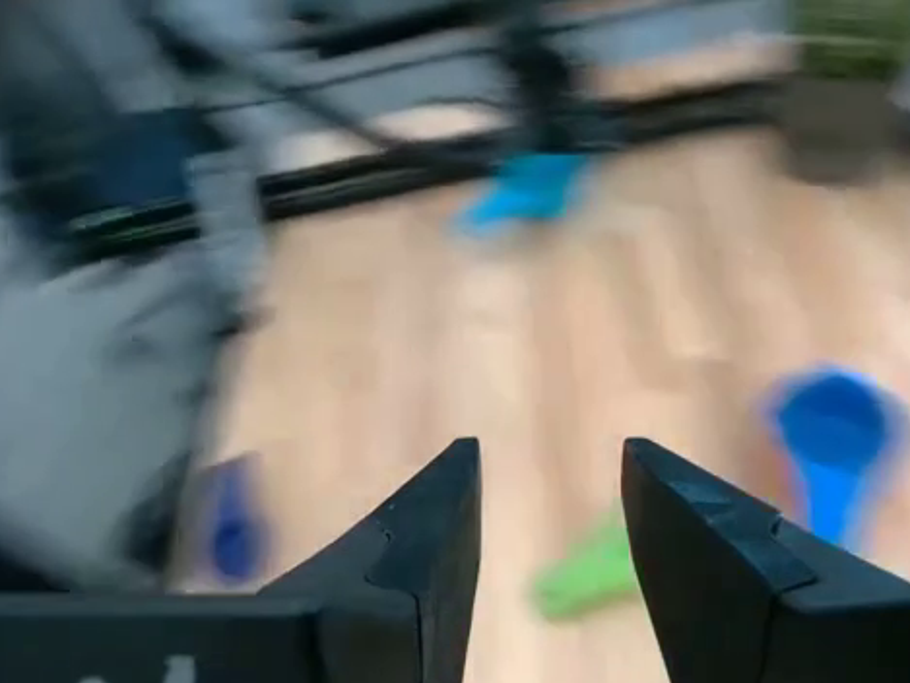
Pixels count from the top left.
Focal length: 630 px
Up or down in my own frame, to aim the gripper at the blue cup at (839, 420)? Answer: down
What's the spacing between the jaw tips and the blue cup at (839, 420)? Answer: 39.2 cm
